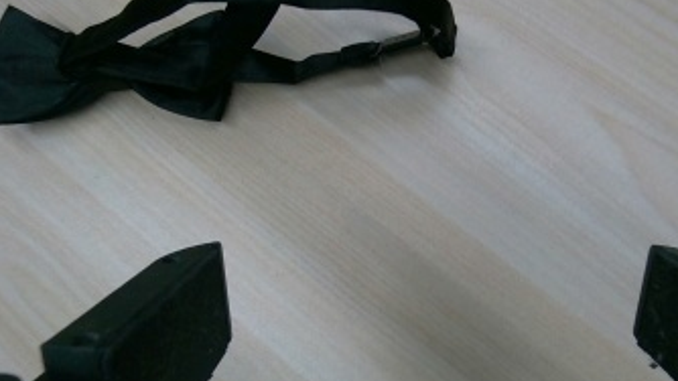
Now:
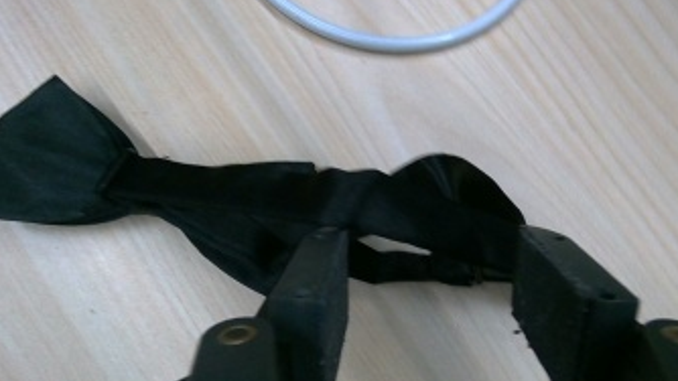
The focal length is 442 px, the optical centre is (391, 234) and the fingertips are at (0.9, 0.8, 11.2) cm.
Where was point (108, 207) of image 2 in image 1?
[74, 87]
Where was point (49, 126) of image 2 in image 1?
[13, 42]
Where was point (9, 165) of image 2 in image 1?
[0, 81]
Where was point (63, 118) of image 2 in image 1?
[23, 35]
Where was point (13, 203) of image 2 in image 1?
[11, 105]
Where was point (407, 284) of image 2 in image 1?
[329, 82]
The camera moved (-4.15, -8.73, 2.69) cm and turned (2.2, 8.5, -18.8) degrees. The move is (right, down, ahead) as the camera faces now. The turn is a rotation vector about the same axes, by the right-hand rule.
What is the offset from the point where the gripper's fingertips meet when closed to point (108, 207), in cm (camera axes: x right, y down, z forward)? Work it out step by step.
In image 1: (74, 87)
Lens distortion: small
Without the rotation = (74, 87) rotated by (-2.2, -8.5, 18.8) degrees = (43, -25)
Parallax in y = -25 - 207 = -232 px
Pixels from centre = -25 - 234 = -259 px
Depth = (focal length * move down - pixels from centre * move ahead) / parallax = (442 * (-8.73) - (-259) * 2.69) / (-232) = (-3858.66 - (-696.71)) / (-232) = -3161.95 / (-232) = 13.6 cm
Right of the camera = (x - centre x) * depth / focal length = (108 - 391) * 13.6 / 442 = -8.7 cm
Down from the camera = (y - centre y) * depth / focal length = (207 - 234) * 13.6 / 442 = -0.8 cm
Offset = (right, down, depth) - fingertips = (-8.7, -0.8, 13.6) - (0.9, 0.8, 11.2) = (-9.6, -1.6, 2.4) cm
Would closing now pinch that exact spot? no
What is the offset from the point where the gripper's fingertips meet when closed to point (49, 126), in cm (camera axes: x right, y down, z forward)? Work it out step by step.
In image 1: (13, 42)
Lens distortion: small
Without the rotation = (13, 42) rotated by (-2.2, -8.5, 18.8) degrees = (-10, -99)
Parallax in y = -99 - 126 = -225 px
Pixels from centre = -99 - 234 = -333 px
Depth = (focal length * move down - pixels from centre * move ahead) / parallax = (442 * (-8.73) - (-333) * 2.69) / (-225) = (-3858.66 - (-895.77)) / (-225) = -2962.89 / (-225) = 13.2 cm
Right of the camera = (x - centre x) * depth / focal length = (49 - 391) * 13.2 / 442 = -10.2 cm
Down from the camera = (y - centre y) * depth / focal length = (126 - 234) * 13.2 / 442 = -3.2 cm
Offset = (right, down, depth) - fingertips = (-10.2, -3.2, 13.2) - (0.9, 0.8, 11.2) = (-11.1, -4.0, 2.0) cm
Would closing now pinch that exact spot? no
